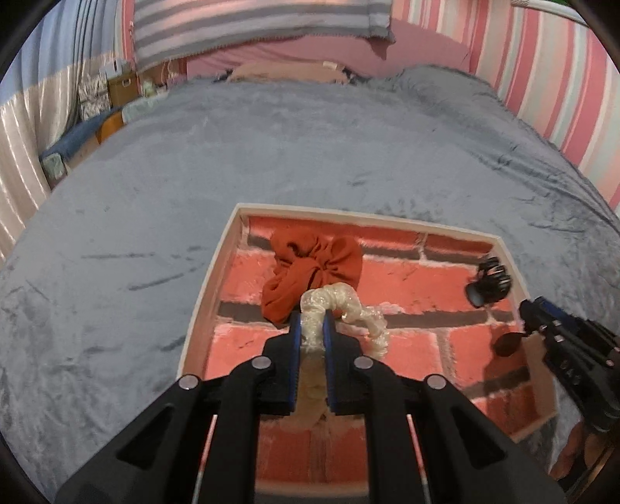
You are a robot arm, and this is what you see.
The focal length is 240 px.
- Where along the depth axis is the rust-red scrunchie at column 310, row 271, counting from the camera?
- 166 millimeters.
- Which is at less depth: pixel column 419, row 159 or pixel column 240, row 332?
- Pixel column 240, row 332.
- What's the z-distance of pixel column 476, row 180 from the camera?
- 416 millimeters.
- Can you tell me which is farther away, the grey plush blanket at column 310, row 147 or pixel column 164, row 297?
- The grey plush blanket at column 310, row 147.
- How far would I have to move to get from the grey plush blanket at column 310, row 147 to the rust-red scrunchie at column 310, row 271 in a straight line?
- 322 millimeters.
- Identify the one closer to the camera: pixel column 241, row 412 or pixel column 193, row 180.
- Pixel column 241, row 412.
